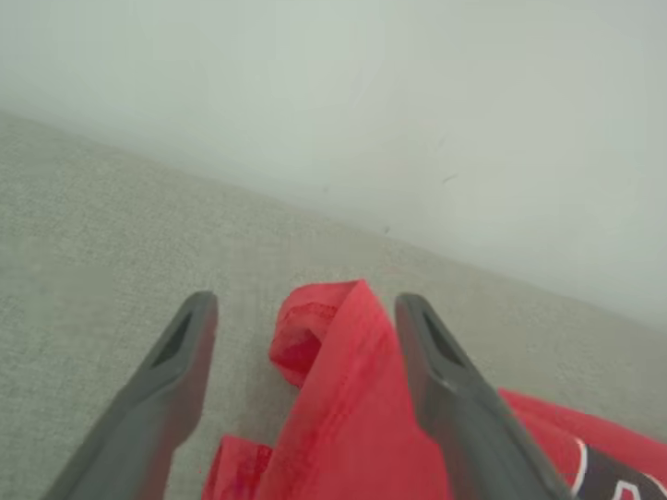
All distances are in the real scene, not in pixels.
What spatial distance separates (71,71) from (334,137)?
0.847ft

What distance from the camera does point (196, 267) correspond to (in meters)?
0.229

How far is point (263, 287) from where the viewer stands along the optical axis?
9.36 inches

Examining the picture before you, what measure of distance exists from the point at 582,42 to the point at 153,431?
490 millimetres

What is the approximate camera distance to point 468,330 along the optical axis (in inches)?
11.34

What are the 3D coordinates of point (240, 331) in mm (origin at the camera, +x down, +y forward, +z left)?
(39, 207, 44)

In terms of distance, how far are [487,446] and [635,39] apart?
1.595ft

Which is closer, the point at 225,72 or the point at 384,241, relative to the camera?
the point at 384,241

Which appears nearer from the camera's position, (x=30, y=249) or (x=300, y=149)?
(x=30, y=249)

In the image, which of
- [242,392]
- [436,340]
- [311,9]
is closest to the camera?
[436,340]

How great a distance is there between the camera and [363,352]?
14.9 centimetres

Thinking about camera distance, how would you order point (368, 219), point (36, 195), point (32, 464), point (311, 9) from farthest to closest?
point (368, 219) → point (311, 9) → point (36, 195) → point (32, 464)

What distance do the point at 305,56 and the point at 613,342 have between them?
353mm

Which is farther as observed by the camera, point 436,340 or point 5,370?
point 5,370

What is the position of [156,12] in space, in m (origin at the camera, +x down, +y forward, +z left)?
(-0.206, 0.388, 0.153)

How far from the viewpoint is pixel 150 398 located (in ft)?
0.234

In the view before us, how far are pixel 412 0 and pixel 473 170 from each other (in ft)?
0.590

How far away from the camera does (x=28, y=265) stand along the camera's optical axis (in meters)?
0.188

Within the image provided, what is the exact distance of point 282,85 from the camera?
0.433m

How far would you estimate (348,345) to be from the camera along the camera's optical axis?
0.486 ft

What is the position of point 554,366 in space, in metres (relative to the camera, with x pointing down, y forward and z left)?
(0.076, 0.297, -0.144)

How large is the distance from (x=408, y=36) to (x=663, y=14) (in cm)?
22.1

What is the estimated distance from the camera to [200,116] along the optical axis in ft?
1.458
